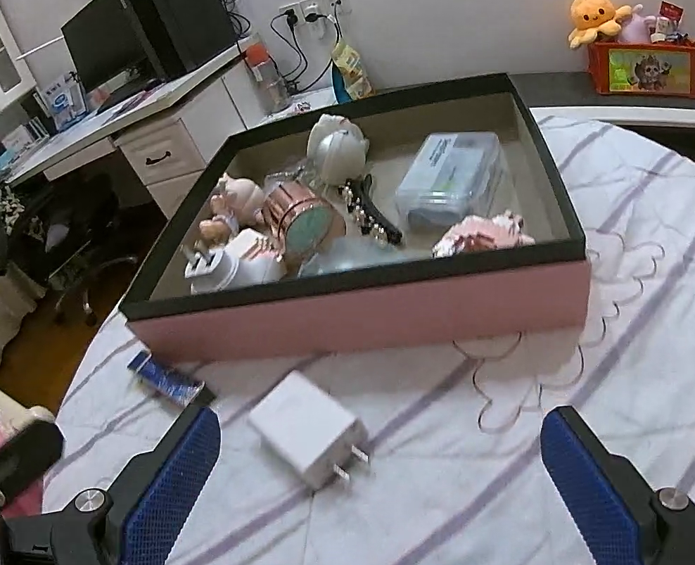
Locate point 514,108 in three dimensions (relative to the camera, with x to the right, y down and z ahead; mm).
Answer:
(140, -150, 331)

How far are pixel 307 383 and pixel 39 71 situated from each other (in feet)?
8.496

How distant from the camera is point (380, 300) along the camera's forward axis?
214 mm

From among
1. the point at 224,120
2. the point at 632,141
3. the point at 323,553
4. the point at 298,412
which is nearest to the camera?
the point at 323,553

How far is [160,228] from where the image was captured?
6.900 ft

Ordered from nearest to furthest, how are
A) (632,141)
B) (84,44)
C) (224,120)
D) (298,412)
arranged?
(298,412), (632,141), (224,120), (84,44)

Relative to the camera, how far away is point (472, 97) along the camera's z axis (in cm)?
34.9

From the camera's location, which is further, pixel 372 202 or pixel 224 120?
pixel 224 120

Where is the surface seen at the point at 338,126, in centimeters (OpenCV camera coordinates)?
(-0.9, -13.6, 36.3)

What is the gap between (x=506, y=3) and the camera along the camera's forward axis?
105.8 cm

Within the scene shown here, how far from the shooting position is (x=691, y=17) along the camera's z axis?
2.700 ft

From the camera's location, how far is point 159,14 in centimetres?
105.1

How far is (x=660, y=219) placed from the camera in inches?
9.08

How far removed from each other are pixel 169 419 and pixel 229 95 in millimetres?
1262

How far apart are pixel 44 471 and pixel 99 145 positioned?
1431 mm

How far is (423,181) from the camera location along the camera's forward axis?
280 mm

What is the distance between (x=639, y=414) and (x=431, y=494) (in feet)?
0.337

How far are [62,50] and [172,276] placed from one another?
220.9cm

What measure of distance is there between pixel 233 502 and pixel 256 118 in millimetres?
1408

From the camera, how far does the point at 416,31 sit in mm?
1221

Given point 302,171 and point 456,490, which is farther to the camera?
point 302,171

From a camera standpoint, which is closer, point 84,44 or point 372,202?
point 372,202

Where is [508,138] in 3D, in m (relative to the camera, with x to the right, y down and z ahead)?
(0.139, -0.128, 0.349)
